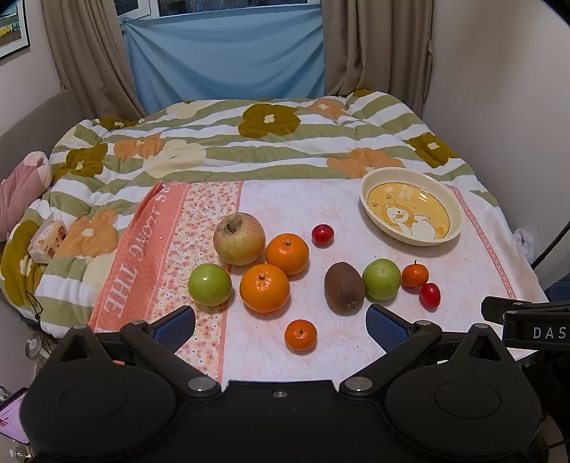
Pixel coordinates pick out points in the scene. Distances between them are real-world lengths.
straight-line distance the point at (x=172, y=139) to the point at (x=488, y=246): 115 cm
sensor-to-point at (x=172, y=139) distance: 101 cm
the point at (x=488, y=246) depth estimate: 39 cm
the point at (x=249, y=66) camera range: 131 cm
sensor-to-point at (x=278, y=50) distance: 125 cm
measured depth of the point at (x=165, y=102): 141 cm
